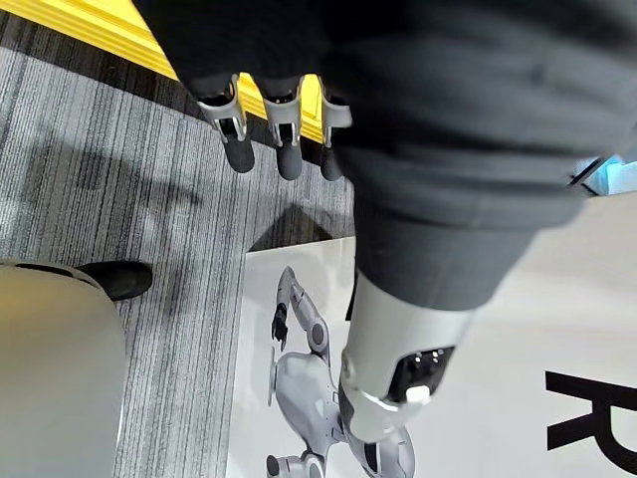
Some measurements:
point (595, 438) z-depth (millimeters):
174
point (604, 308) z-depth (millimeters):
181
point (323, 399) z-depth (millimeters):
373
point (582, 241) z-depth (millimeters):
194
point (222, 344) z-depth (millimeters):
601
